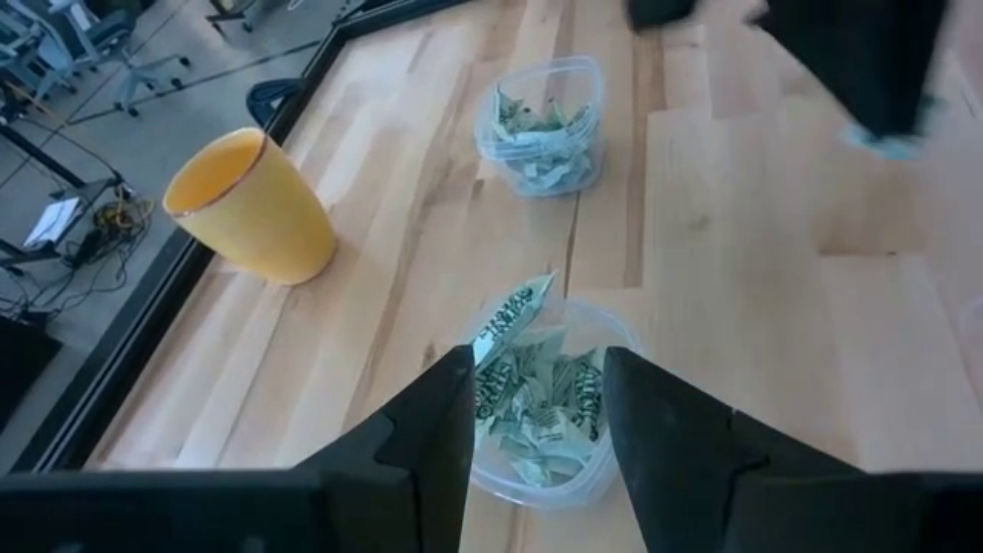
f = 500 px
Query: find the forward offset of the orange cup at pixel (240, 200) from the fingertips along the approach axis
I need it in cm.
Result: Around 22.5 centimeters
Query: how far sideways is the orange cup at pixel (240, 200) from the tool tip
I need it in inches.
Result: Left by 7.0 inches
